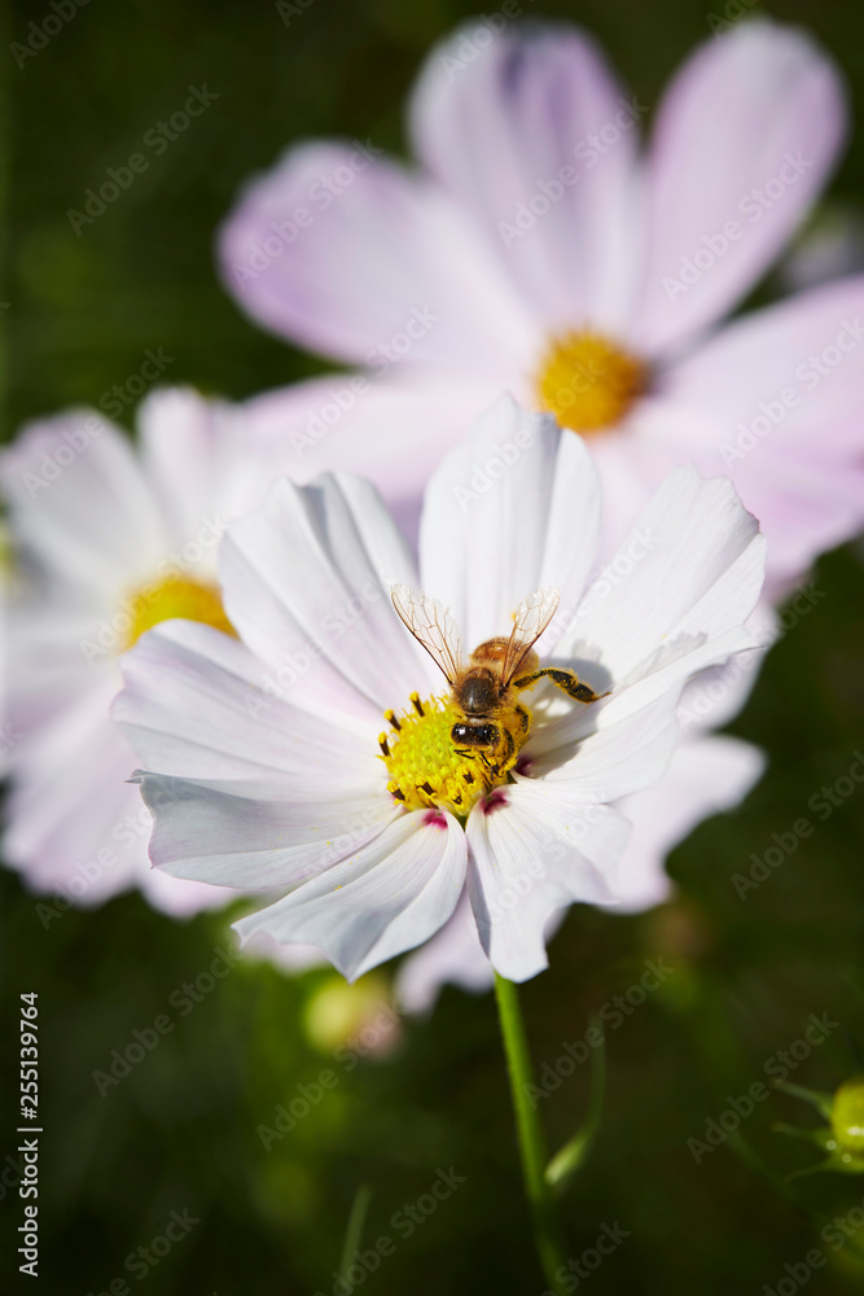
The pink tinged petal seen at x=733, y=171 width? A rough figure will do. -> ~2 cm
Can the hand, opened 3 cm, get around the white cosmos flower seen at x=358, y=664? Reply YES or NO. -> NO
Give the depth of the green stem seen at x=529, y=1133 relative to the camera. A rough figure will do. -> ~16 cm
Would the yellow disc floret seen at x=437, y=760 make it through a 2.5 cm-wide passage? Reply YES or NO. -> YES
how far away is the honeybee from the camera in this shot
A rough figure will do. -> ~18 cm
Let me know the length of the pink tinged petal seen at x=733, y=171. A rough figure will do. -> ~4 cm
